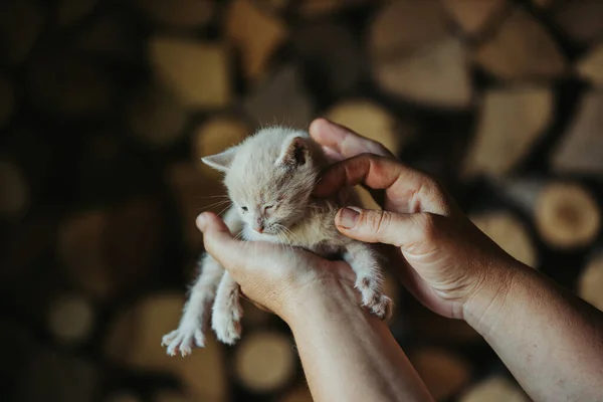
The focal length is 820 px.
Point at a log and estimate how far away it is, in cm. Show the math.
Location: (429, 74)
Edge pixels: (373, 73), (469, 76)
Span in pixels = √((469 − 373)² + (76 − 73)²) = 96 px
True span ≈ 13.0 cm
Depth = focal length × true span ÷ span in pixels = 820 × 13.0 ÷ 96 = 111.0 cm
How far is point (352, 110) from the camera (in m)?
1.113
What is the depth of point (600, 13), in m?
1.104
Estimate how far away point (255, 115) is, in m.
1.143
